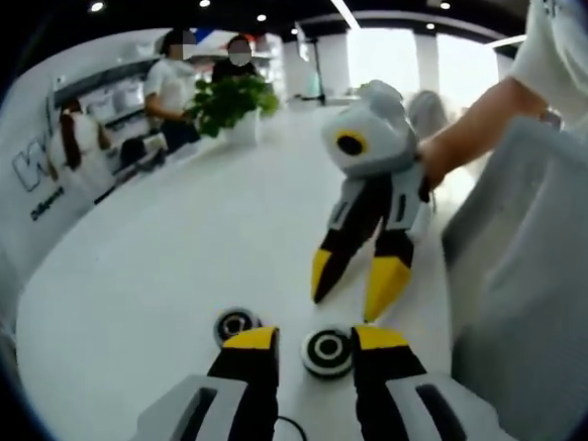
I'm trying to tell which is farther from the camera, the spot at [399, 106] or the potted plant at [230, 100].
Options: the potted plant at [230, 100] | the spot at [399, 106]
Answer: the potted plant at [230, 100]
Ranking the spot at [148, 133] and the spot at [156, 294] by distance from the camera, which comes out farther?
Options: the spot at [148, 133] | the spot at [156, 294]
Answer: the spot at [148, 133]
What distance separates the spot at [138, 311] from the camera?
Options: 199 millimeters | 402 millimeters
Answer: 199 millimeters
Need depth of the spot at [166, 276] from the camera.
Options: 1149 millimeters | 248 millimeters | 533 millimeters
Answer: 248 millimeters
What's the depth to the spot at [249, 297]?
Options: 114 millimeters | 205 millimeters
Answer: 205 millimeters
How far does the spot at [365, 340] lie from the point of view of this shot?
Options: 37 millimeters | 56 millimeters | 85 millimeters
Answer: 85 millimeters
